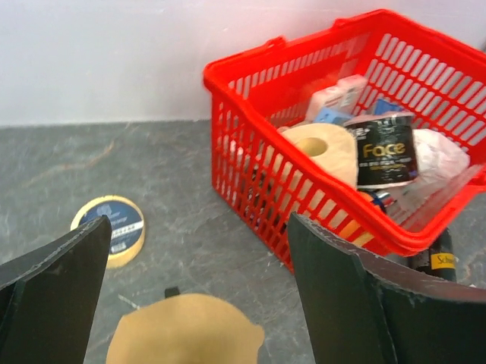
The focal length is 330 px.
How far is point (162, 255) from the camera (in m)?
0.511
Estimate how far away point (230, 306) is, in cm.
27.5
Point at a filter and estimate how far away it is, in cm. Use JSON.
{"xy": [183, 333], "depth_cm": 28.7}
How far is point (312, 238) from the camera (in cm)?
11.9
